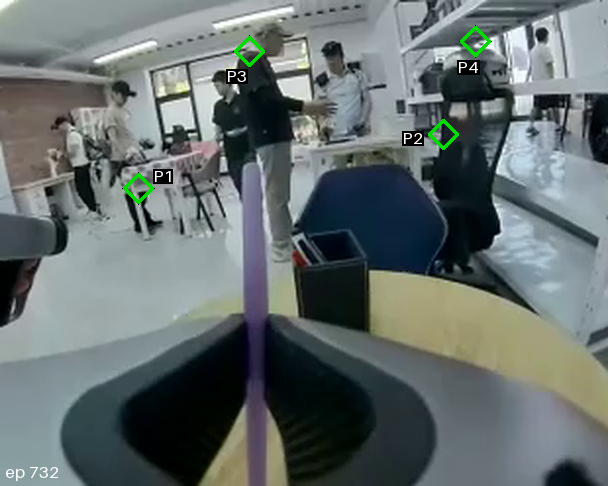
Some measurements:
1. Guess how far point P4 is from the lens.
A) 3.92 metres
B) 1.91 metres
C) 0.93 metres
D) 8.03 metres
B
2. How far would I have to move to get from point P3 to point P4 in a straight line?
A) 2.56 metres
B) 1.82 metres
B
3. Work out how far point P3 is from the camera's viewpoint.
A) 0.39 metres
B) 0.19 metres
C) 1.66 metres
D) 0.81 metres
C
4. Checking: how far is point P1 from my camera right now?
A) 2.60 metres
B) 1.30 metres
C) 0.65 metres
A
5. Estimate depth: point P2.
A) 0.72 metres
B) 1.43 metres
B
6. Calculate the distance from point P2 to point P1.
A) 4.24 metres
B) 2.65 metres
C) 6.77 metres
B
